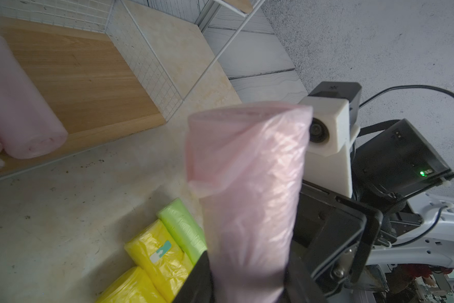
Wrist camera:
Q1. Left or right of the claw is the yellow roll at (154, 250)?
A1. Hmm, left.

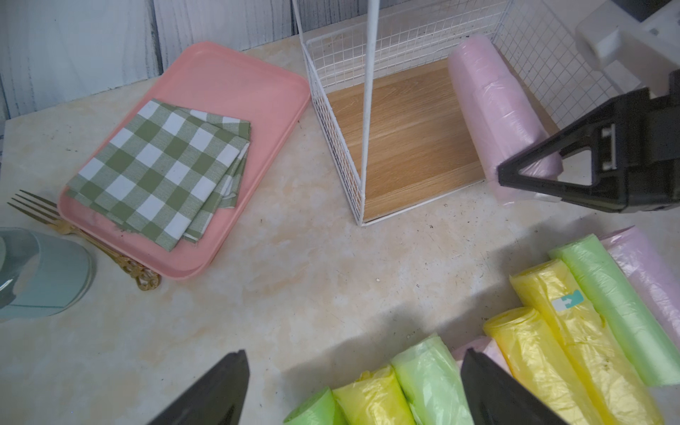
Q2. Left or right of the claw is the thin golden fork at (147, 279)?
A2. Hmm, left.

